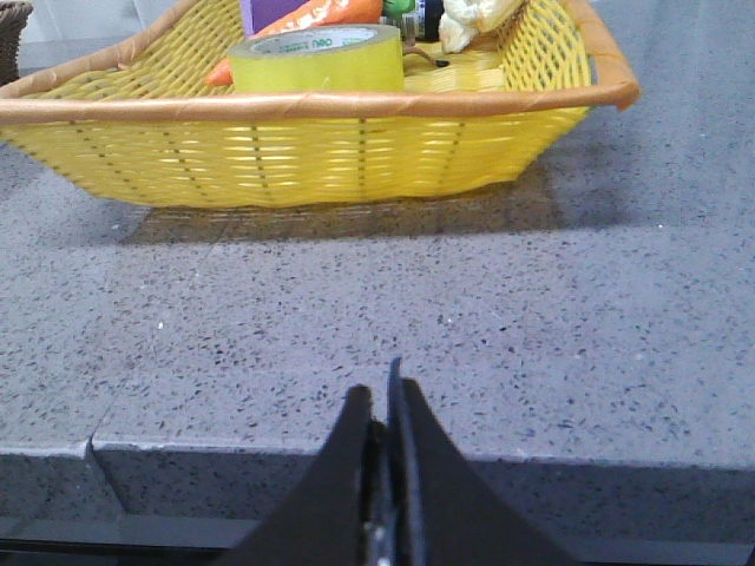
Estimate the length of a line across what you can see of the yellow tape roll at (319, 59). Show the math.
True span ~ 10.5 cm
Edges: (229, 59), (402, 57)
Span in pixels = sqrt((402 - 229)**2 + (59 - 57)**2) = 173 px
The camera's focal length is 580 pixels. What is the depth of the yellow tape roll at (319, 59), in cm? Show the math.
Distance from the camera = focal length * true span / span in pixels = 580 * 10.5 / 173 = 35.2 cm
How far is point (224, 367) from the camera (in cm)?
21.0
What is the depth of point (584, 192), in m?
0.294
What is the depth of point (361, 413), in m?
0.099
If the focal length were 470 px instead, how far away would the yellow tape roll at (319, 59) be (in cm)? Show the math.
Distance from the camera = focal length * true span / span in pixels = 470 * 10.5 / 173 = 28.5 cm
